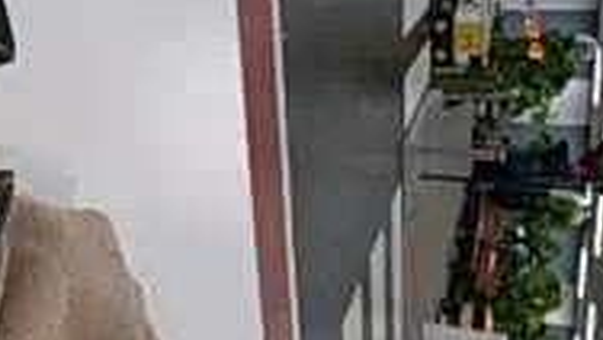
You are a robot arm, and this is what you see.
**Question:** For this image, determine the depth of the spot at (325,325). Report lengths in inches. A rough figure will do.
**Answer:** Roughly 167 in

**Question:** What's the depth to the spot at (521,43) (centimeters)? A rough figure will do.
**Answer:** Roughly 923 cm

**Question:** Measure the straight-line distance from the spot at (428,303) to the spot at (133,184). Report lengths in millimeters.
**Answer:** Roughly 8437 mm

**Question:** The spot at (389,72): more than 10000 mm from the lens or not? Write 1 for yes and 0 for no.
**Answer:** 0

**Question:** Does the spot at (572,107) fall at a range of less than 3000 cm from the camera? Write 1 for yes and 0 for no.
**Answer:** 1

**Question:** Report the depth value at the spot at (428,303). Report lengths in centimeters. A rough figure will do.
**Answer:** Roughly 859 cm

